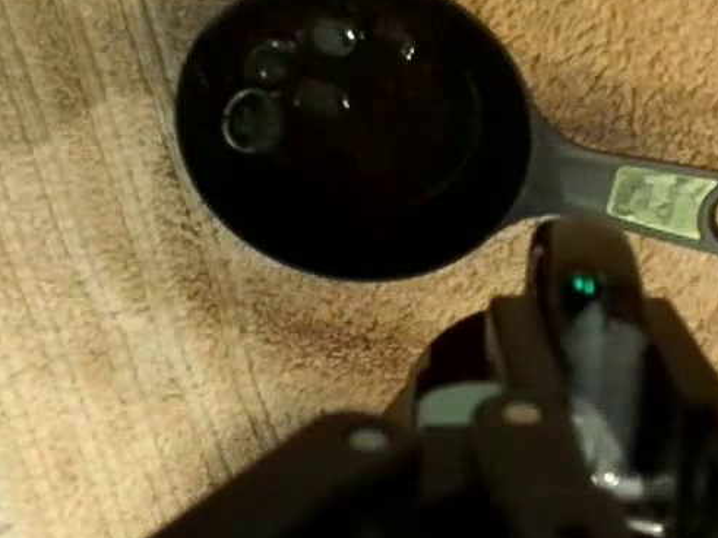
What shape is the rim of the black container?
The rim is round, close to an oval from this angle.
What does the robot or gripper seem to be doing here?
Reaching for a dark scoop or pan
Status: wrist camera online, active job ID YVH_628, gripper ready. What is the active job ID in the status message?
YVH_628
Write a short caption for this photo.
Gripper near a black, long-handled vessel
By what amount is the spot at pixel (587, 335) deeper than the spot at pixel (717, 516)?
About 3.0 cm
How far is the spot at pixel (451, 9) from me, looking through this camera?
About 27.3 cm
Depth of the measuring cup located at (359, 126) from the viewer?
About 30.6 cm
